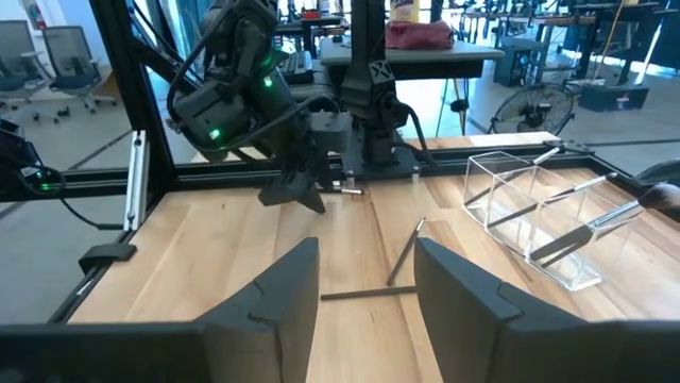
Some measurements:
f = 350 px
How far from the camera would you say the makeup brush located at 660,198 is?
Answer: 29.4 cm
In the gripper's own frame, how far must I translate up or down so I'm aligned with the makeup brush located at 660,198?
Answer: 5.2 cm down
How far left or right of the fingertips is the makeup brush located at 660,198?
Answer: 26.8 cm to the right
